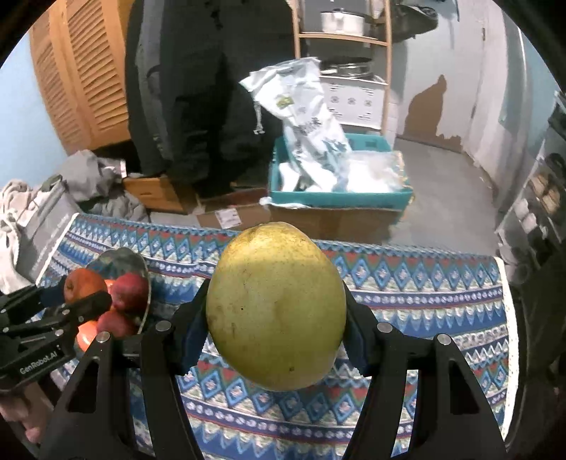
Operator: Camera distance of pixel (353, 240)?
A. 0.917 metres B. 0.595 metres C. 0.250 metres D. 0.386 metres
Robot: B. 0.595 metres
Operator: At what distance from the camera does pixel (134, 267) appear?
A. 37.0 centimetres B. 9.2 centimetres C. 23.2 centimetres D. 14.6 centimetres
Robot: A. 37.0 centimetres
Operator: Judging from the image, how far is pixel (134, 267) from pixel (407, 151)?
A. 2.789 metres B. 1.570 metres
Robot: B. 1.570 metres
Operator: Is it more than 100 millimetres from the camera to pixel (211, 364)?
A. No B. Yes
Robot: B. Yes
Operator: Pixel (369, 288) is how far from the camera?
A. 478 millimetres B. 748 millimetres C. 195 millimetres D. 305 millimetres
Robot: D. 305 millimetres
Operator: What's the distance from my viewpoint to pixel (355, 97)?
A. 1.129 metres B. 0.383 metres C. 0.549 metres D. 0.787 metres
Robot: C. 0.549 metres
